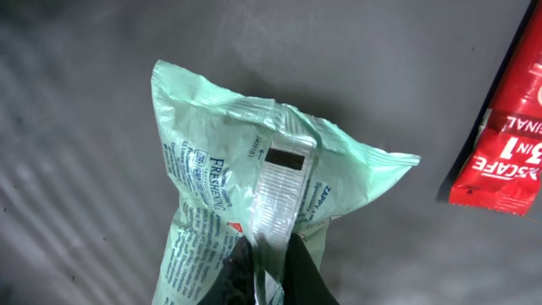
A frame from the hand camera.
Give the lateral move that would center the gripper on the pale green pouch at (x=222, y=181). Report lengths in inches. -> Left 0.6 inches
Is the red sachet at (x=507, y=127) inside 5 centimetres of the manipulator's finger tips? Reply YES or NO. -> NO
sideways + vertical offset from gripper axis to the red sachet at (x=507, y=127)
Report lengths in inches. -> Right 3.4 inches, up 1.5 inches
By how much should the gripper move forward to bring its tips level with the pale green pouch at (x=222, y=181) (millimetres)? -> 9 millimetres
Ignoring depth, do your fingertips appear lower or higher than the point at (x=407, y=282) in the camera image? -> Higher
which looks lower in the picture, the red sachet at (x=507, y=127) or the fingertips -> The fingertips
